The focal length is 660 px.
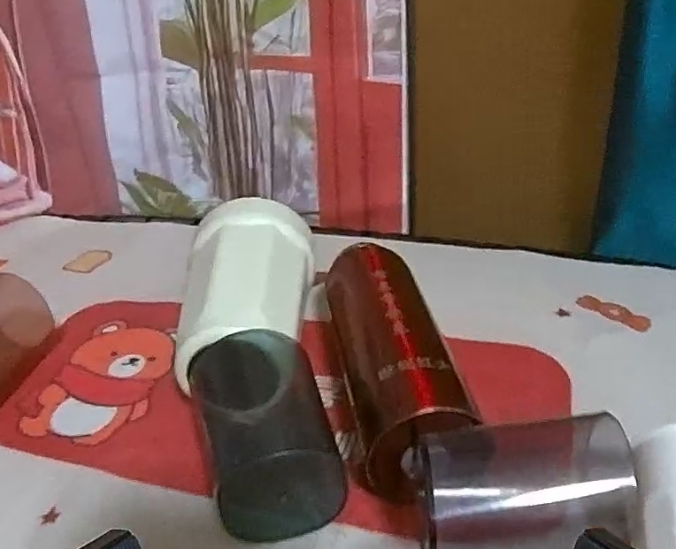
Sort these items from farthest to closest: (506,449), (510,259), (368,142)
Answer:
(368,142), (510,259), (506,449)

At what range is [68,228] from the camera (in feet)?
2.20

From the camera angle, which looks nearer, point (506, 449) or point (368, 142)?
point (506, 449)

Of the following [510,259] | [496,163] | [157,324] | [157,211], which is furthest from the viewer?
[157,211]

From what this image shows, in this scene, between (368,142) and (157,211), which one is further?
(157,211)

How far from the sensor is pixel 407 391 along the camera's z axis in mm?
306

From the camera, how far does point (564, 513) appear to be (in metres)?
0.24

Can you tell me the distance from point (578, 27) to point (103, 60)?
55.9cm

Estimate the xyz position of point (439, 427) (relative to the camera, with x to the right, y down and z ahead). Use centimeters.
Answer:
(4.6, 6.9, 29.3)

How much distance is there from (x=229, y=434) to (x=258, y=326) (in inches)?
3.02

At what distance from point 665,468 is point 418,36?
0.58 m

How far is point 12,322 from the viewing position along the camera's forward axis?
0.41 metres

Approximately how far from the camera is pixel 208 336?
35.1 cm

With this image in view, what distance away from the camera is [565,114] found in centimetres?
56.5

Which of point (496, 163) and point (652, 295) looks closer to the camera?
point (652, 295)

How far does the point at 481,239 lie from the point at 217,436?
0.48 metres

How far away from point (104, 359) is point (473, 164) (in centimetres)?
43.5

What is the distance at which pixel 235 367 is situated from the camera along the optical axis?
337 millimetres

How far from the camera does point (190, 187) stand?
84.4cm

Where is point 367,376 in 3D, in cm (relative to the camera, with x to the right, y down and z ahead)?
(1.5, 5.2, 33.6)

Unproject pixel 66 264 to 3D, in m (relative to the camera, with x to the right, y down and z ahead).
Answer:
(-0.256, -0.015, 0.589)

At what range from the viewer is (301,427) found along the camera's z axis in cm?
28.9

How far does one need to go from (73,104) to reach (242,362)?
0.62 meters
